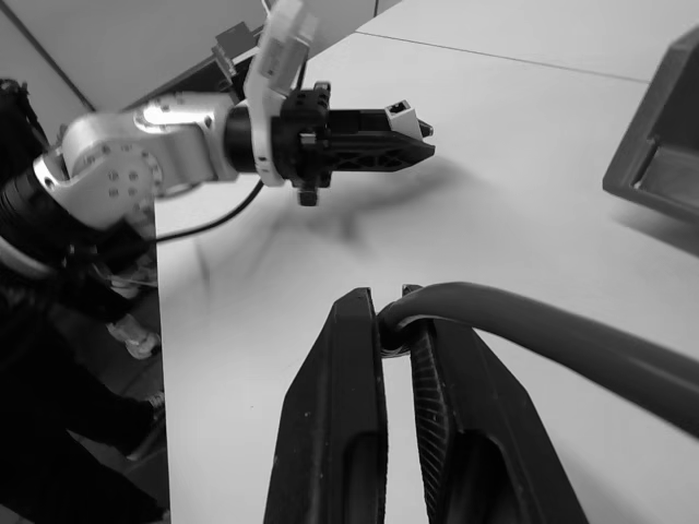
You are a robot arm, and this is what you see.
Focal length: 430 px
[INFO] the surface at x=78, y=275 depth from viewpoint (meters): 0.32
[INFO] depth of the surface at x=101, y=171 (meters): 0.27
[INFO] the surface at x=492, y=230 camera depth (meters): 0.26
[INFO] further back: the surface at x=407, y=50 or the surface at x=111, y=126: surface at x=407, y=50
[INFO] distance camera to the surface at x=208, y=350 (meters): 0.29
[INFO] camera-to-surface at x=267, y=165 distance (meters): 0.28
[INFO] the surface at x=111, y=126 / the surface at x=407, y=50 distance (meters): 0.38
